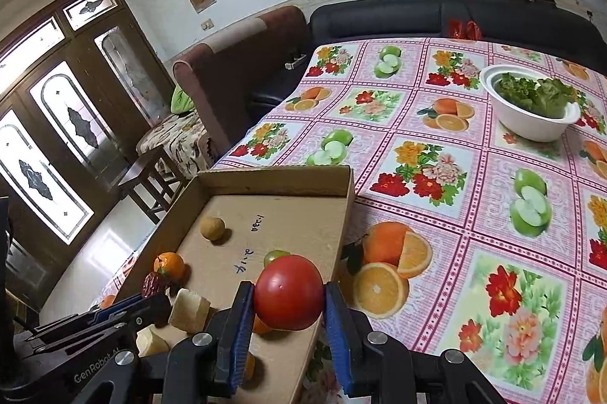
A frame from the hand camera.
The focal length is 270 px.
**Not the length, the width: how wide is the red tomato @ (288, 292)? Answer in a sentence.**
The real width of the red tomato @ (288, 292) is roughly 2.9 cm.

